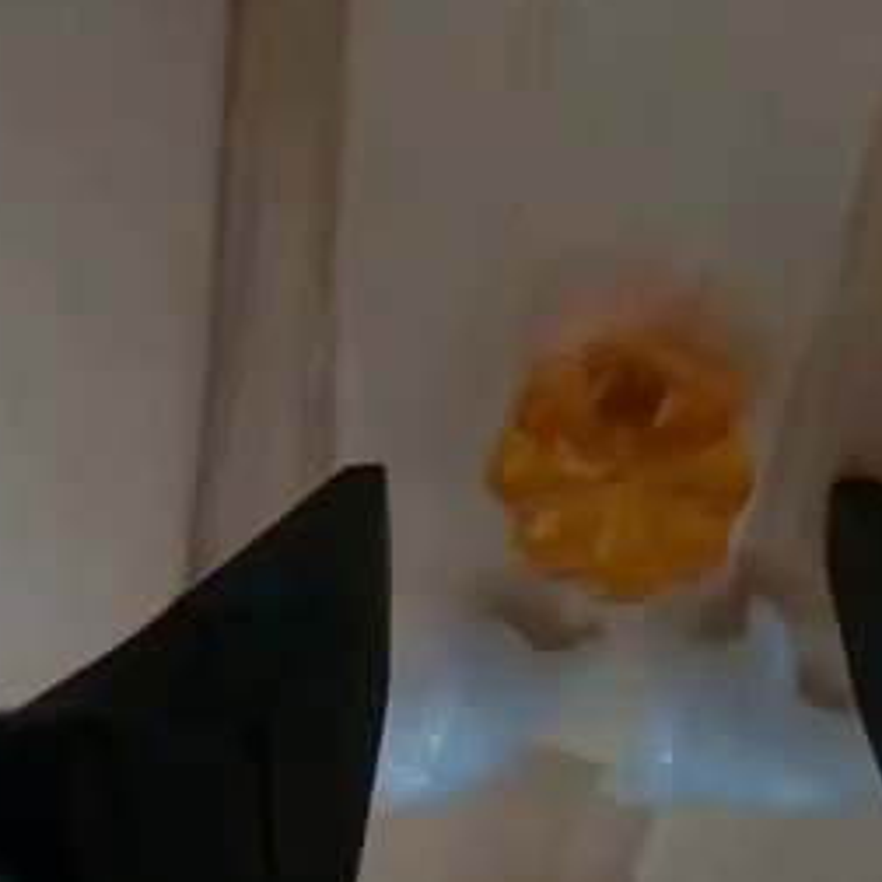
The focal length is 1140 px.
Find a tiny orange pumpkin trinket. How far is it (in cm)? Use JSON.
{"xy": [624, 463], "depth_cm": 9.8}
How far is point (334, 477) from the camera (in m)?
0.10
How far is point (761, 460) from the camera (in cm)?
10.3
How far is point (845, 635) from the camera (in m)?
0.10
